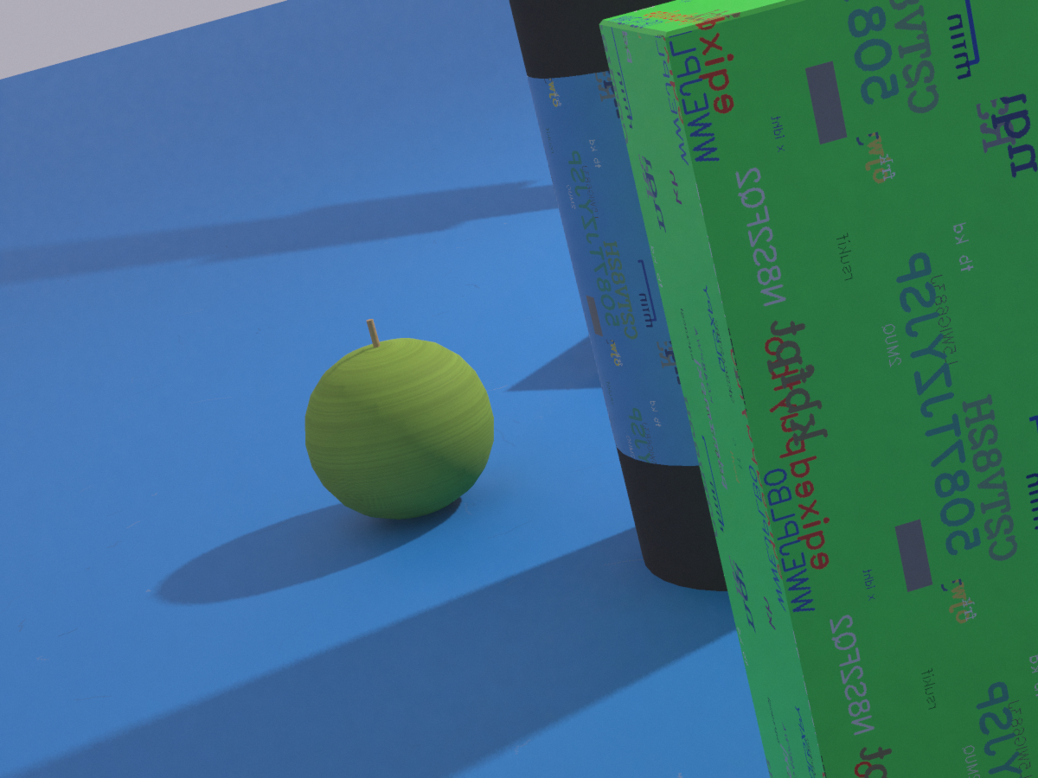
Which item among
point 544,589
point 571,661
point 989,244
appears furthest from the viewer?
point 544,589

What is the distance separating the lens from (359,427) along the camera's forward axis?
60.9 cm

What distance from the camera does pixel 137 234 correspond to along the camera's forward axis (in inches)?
57.86

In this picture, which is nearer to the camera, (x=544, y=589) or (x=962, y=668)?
(x=962, y=668)

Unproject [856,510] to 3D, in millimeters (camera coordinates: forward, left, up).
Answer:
(332, -63, -23)

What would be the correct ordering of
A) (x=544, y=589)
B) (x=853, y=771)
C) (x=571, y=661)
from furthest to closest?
(x=544, y=589) > (x=571, y=661) > (x=853, y=771)

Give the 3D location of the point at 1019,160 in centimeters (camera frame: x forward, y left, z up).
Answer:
(32.0, -9.1, 4.1)

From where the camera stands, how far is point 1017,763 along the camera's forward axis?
0.351 m

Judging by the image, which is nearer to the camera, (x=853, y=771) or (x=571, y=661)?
(x=853, y=771)

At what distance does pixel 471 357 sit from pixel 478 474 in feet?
0.682

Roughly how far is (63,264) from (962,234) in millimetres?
1178

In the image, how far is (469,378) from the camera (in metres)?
0.628

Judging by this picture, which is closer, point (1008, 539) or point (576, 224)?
point (1008, 539)

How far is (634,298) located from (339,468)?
0.534 feet

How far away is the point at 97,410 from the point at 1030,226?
671 millimetres

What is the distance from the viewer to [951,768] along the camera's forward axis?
13.73 inches

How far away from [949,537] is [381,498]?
1.016ft

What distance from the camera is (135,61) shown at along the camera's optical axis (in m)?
4.003

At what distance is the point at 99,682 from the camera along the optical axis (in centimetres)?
56.5

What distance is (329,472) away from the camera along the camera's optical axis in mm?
620

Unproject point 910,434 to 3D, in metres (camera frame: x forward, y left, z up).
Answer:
(0.330, -0.073, -0.008)

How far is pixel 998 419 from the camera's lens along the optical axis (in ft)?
1.090

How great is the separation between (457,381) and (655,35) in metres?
0.320
